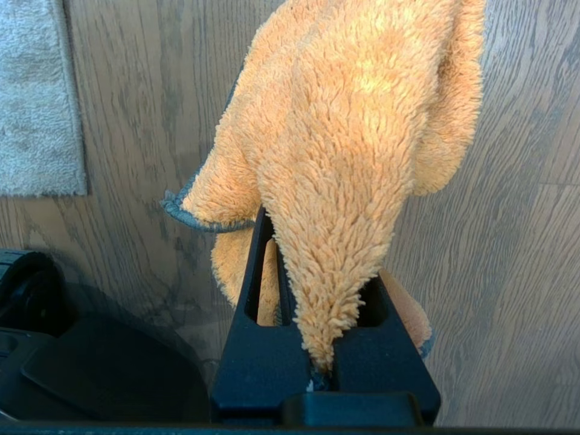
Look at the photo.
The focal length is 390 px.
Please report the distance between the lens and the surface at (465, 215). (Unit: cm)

about 48.6 centimeters

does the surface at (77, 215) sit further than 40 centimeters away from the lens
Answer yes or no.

yes

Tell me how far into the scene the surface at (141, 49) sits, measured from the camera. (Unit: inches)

about 15.8 inches

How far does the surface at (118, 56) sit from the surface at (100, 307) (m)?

about 0.343 meters

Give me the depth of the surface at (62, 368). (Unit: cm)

about 36.1 centimeters

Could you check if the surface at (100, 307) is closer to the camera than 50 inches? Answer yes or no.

yes

